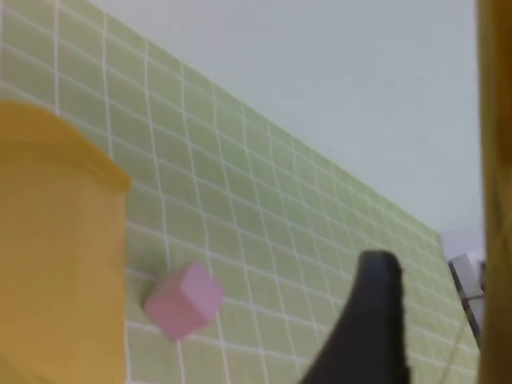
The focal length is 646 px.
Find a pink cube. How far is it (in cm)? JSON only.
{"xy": [183, 301], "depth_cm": 43.9}
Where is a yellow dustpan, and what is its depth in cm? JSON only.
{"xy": [54, 245], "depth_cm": 40.5}
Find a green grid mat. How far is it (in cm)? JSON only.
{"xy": [247, 180], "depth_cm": 66.2}
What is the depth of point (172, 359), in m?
0.439
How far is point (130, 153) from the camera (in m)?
0.521
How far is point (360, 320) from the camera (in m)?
0.086
